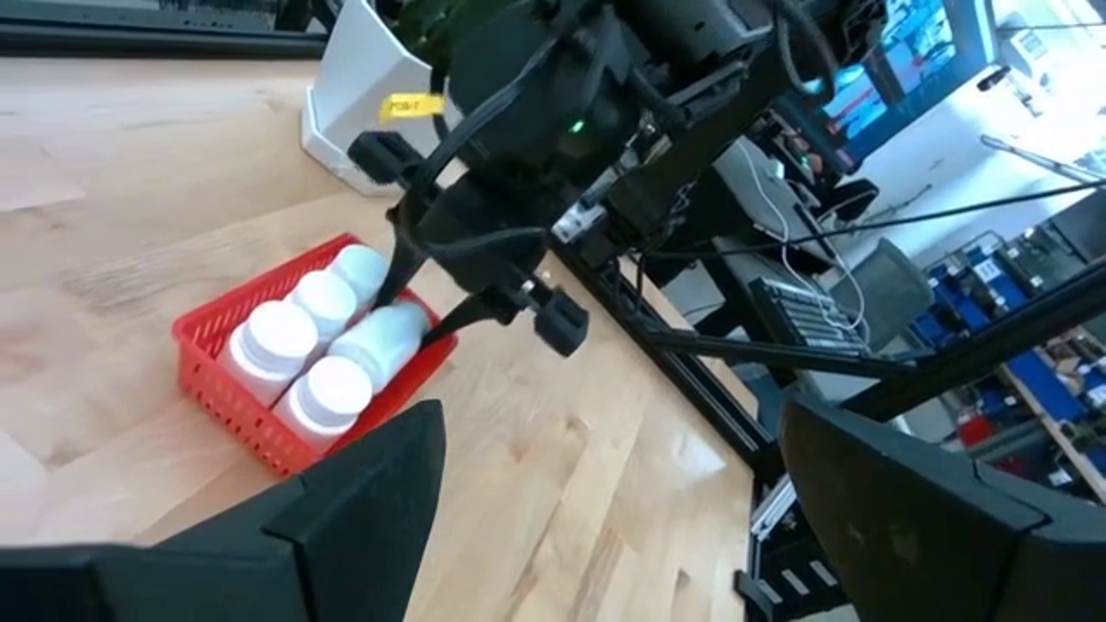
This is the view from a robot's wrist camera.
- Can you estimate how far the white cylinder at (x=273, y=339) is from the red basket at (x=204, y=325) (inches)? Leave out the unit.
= 1.4
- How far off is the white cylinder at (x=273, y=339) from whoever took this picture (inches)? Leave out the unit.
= 11.6
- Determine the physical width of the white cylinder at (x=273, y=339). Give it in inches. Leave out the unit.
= 1.9
